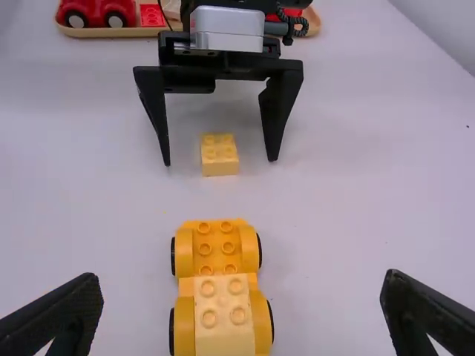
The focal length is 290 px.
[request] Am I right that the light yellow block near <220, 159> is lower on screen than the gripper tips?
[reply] No
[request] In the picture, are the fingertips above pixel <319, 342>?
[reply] Yes
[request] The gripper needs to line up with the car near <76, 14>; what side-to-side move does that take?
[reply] Left 204mm
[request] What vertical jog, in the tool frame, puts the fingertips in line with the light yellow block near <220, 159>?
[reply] Down 20mm
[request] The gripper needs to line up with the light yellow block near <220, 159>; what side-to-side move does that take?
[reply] Left 17mm
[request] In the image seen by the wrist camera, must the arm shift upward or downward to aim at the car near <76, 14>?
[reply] Up
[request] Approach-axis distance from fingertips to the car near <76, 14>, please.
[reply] 342mm
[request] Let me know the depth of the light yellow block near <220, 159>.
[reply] 253mm
